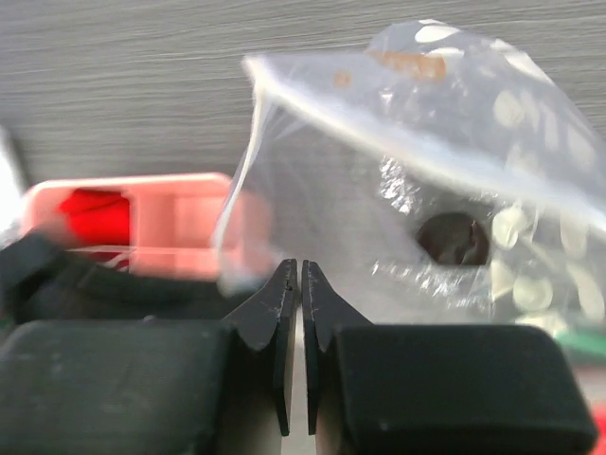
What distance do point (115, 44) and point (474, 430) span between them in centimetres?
52.1

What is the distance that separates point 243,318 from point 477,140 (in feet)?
0.967

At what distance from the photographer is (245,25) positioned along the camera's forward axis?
0.383 m

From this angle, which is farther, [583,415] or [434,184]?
[434,184]

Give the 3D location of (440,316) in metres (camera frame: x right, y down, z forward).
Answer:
(0.120, 0.078, 0.324)

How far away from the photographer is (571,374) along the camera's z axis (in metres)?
0.032

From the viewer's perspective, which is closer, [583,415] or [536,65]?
[583,415]

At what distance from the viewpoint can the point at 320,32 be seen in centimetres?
36.0

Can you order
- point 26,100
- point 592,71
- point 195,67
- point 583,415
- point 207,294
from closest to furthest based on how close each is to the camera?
point 583,415, point 207,294, point 592,71, point 195,67, point 26,100

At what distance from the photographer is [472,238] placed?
29.6cm

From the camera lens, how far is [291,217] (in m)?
0.368

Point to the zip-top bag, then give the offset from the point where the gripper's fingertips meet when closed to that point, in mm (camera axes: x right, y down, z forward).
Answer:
(379, 190), offset (72, -52, 194)

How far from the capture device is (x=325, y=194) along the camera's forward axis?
35.8 cm

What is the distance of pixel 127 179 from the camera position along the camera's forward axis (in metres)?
0.321

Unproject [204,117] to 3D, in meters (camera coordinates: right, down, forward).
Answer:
(-0.107, -0.118, 0.396)

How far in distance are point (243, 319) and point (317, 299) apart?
2.4cm

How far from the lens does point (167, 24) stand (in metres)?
0.411

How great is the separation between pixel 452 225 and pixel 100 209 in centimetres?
32.1
